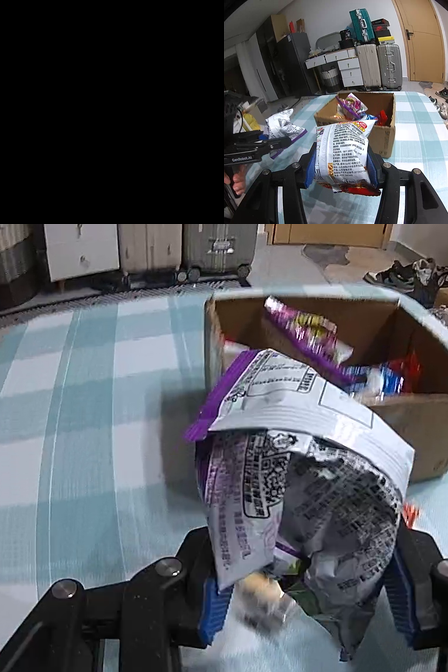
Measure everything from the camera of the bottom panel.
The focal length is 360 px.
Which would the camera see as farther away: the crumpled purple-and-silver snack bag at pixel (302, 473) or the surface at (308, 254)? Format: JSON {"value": "surface at (308, 254)"}
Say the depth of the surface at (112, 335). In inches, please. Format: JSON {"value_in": 17.9}
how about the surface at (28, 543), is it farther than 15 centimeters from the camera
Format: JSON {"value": true}
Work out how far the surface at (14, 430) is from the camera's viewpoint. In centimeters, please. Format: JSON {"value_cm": 34.0}
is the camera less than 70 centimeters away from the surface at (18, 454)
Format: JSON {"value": true}
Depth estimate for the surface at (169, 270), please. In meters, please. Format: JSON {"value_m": 1.549}
